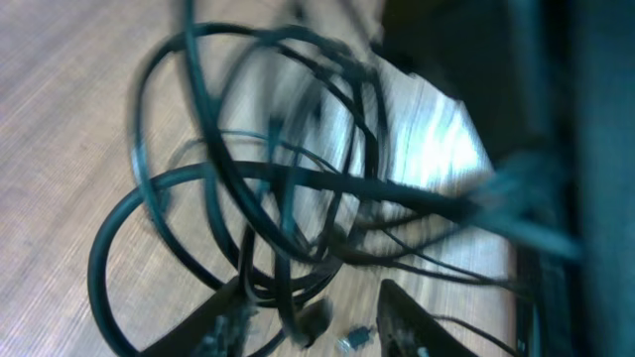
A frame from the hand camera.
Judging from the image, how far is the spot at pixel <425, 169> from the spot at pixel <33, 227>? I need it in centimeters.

roughly 35.5 cm

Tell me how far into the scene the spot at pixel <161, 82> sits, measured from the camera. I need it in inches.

roughly 12.2 in

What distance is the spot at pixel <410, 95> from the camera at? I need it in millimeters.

roughly 396 mm

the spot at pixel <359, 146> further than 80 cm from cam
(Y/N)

N

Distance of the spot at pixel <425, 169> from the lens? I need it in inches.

roughly 14.1 in

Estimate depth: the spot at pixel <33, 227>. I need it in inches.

roughly 9.3 in

